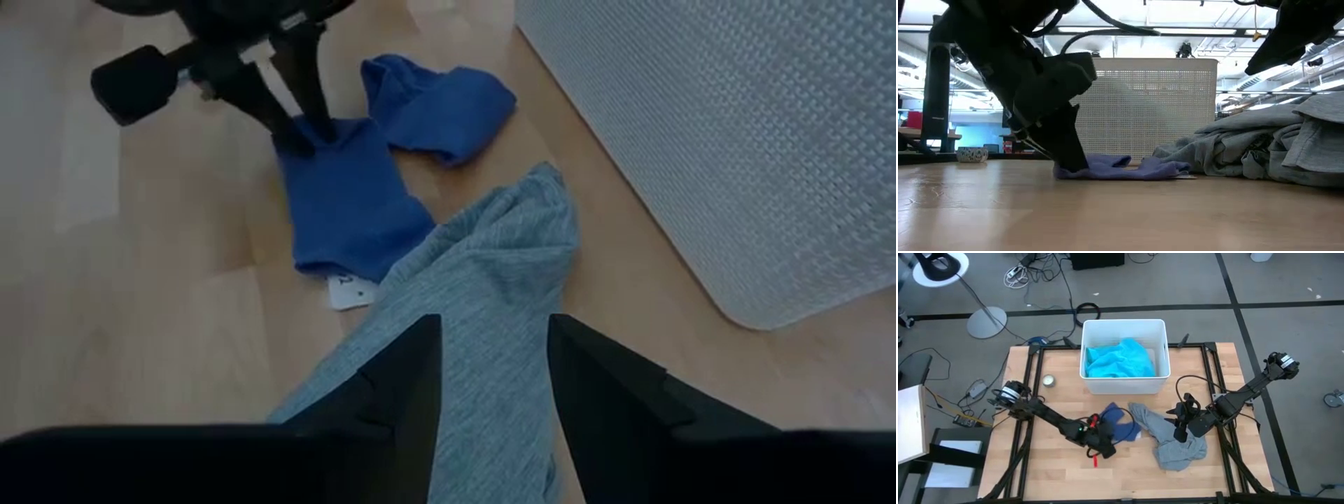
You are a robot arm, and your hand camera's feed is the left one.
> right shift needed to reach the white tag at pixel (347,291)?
No
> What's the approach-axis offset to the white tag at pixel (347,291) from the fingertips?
Around 0.16 m
